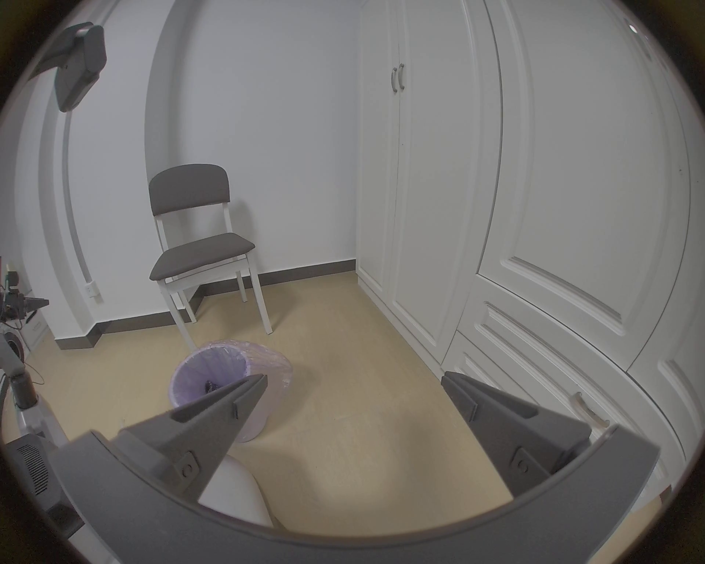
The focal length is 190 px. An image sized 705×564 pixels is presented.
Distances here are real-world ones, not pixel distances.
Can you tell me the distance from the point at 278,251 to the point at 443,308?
1036 mm

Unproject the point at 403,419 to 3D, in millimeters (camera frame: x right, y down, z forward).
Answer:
(166, 440, 518)

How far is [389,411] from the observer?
1.781ft

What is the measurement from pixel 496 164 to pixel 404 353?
2.382ft

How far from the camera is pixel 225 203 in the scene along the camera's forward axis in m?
0.82

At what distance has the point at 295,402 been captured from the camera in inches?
22.05

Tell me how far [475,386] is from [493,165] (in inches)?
17.98

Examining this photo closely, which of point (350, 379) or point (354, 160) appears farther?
point (354, 160)

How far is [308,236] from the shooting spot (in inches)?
48.29

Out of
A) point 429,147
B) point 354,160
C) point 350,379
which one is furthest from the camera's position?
point 354,160

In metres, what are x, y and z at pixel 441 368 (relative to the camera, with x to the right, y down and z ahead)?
(0.316, 0.301, 0.596)

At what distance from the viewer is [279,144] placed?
0.90 meters

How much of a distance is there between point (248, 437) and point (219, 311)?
0.78 m

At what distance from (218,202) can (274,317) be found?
2.166 feet

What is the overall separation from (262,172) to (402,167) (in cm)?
80.7

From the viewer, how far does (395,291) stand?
0.82m

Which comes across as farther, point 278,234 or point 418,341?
point 278,234

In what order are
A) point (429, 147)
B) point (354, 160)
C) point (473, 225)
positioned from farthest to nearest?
point (354, 160) → point (429, 147) → point (473, 225)

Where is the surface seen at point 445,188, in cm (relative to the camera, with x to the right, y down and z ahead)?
(25.8, -25.8, 46.0)

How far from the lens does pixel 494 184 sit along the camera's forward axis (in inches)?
12.68

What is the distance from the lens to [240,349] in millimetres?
452

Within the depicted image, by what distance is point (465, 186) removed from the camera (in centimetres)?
39.6
